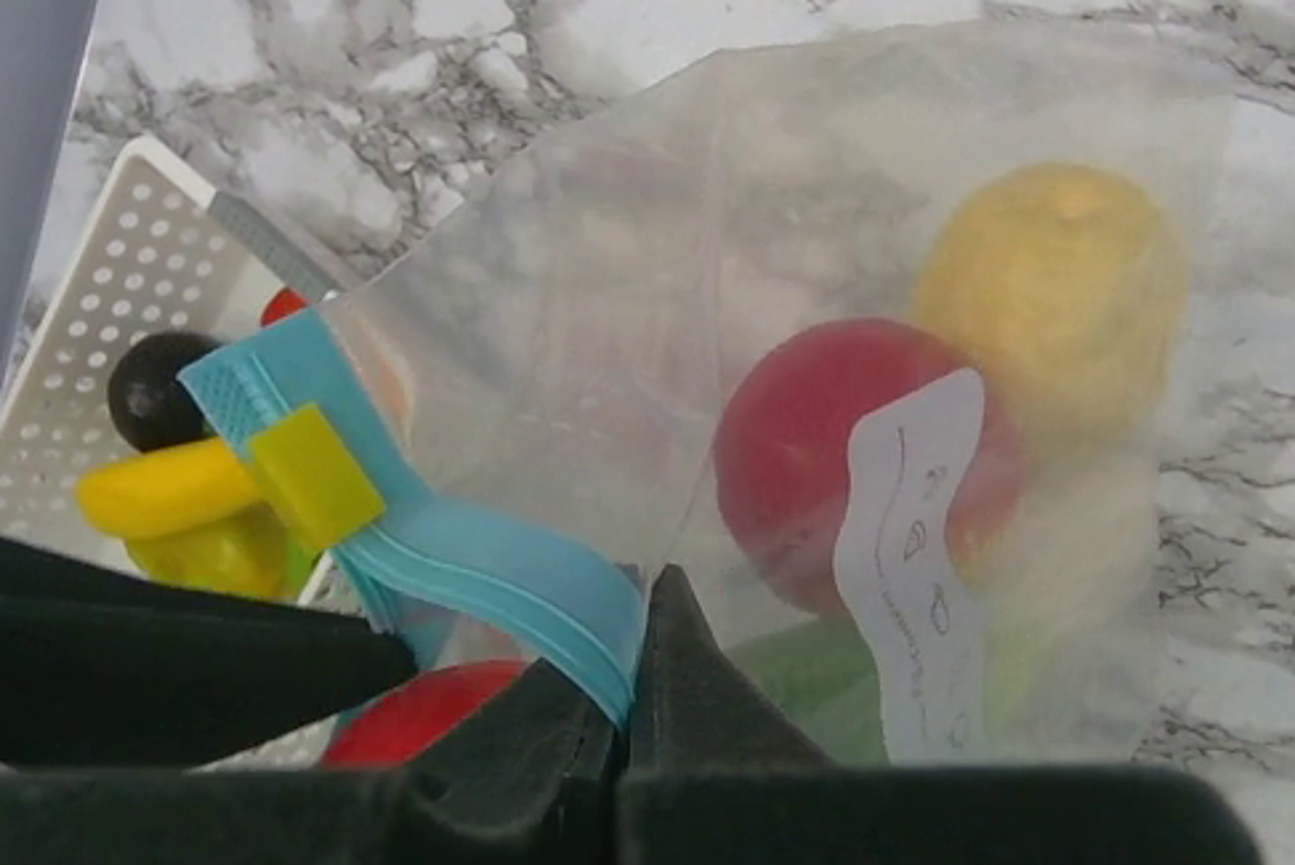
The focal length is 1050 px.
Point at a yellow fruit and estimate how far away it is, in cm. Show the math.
Location: (1057, 280)
Opposite edges: (971, 198), (1161, 389)
Apparent size = √((1161 - 971)² + (389 - 198)²) = 269 px
True size ≈ 9.3 cm
Depth = focal length · true size / apparent size = 1050 · 9.3 / 269 = 36.3 cm
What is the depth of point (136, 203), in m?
0.471
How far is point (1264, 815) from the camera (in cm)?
33.5
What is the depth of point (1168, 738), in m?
0.347
